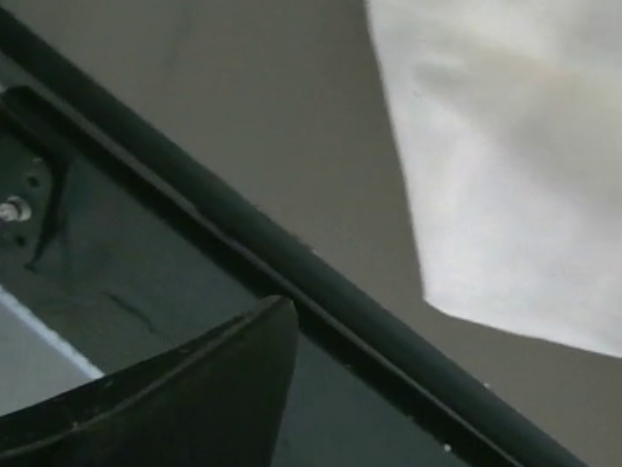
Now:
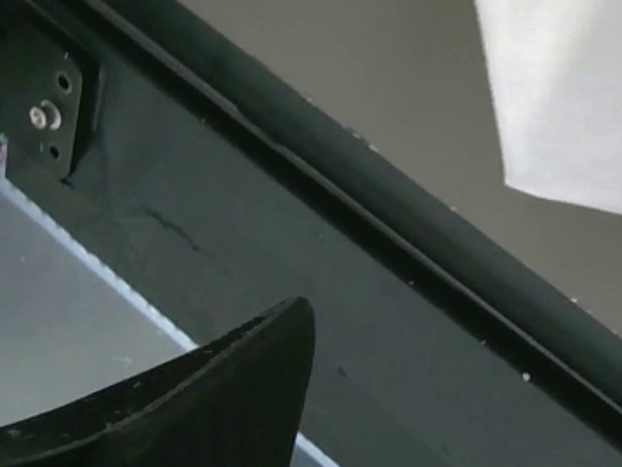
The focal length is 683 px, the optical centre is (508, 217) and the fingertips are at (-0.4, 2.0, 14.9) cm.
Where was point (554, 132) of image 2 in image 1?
[463, 266]
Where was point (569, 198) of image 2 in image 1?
[472, 318]
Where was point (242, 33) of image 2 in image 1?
[202, 148]
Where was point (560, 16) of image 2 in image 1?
[466, 181]
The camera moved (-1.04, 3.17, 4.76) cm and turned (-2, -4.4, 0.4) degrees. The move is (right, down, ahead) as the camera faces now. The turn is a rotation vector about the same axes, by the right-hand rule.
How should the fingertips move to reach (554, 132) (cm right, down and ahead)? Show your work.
Same point in image 1: (463, 266)
Lens distortion: small
Without the rotation = (463, 266) rotated by (2, 4.4, -0.4) degrees = (516, 242)
Shift in y = 242 - 132 = 110 px
Pixels from centre = 242 - 217 = 25 px
Depth = (focal length * move down - pixels from centre * move ahead) / shift = (683 * 3.17 - 25 * 4.76) / 110 = (2165.11 - 119) / 110 = 2046.11 / 110 = 18.6 cm
Right of the camera = (x - centre x) * depth / focal length = (554 - 508) * 18.6 / 683 = 1.3 cm
Down from the camera = (y - centre y) * depth / focal length = (132 - 217) * 18.6 / 683 = -2.3 cm
Offset = (right, down, depth) - fingertips = (1.3, -2.3, 18.6) - (-0.4, 2.0, 14.9) = (1.7, -4.3, 3.7) cm
Is that point where the fingertips would close? no
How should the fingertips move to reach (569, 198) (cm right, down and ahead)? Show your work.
Same point in image 1: (472, 318)
Lens distortion: small
Without the rotation = (472, 318) rotated by (2, 4.4, -0.4) degrees = (525, 294)
Shift in y = 294 - 198 = 96 px
Pixels from centre = 294 - 217 = 77 px
Depth = (focal length * move down - pixels from centre * move ahead) / shift = (683 * 3.17 - 77 * 4.76) / 96 = (2165.11 - 366.52) / 96 = 1798.59 / 96 = 18.7 cm
Right of the camera = (x - centre x) * depth / focal length = (569 - 508) * 18.7 / 683 = 1.7 cm
Down from the camera = (y - centre y) * depth / focal length = (198 - 217) * 18.7 / 683 = -0.5 cm
Offset = (right, down, depth) - fingertips = (1.7, -0.5, 18.7) - (-0.4, 2.0, 14.9) = (2.1, -2.5, 3.8) cm
Is that point where the fingertips would close? no
